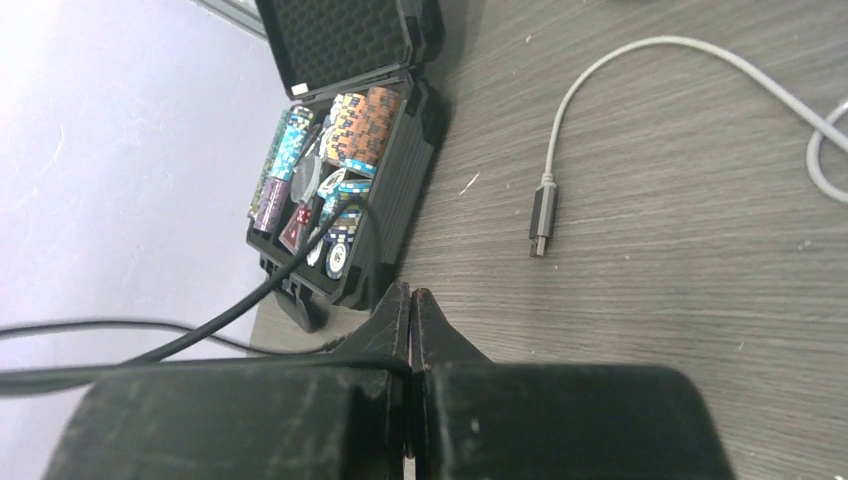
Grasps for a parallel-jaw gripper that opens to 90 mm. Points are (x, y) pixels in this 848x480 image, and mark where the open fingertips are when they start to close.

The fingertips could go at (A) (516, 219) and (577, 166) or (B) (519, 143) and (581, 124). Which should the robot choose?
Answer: A

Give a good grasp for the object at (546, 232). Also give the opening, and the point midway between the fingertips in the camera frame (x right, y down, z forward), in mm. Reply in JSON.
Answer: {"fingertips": [[530, 182], [577, 174]], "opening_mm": 36, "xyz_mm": [87, -43, 282]}

